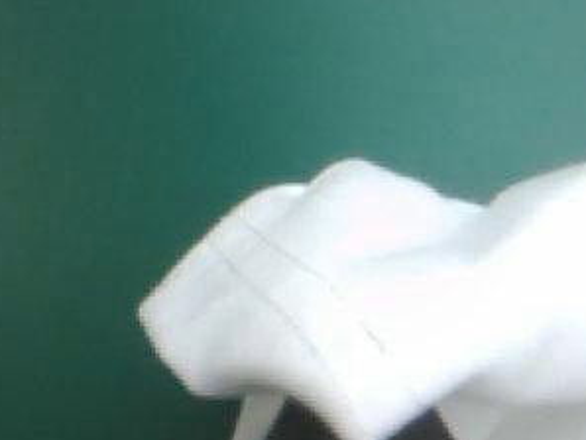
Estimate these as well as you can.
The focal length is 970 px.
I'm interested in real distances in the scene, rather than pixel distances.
### How much distance lies between pixel [274, 128] and pixel [50, 162], point to point? Round it. Tell me briefly.
It comes to 5 centimetres.

### Looking at this photo, what's the depth of pixel [248, 81]? Round it. Tell me briefly.
I'd estimate 22 centimetres.

### Looking at this photo, what's the depth of pixel [579, 97]? Round it. Tell me briefly.
Close to 20 centimetres.

### For this image, determine the depth of pixel [360, 67]. Round it. Tell me briefly.
The camera is 21 centimetres from pixel [360, 67].

### camera to pixel [177, 77] distance pls
Round it. Tell me briefly.
I'd estimate 22 centimetres.

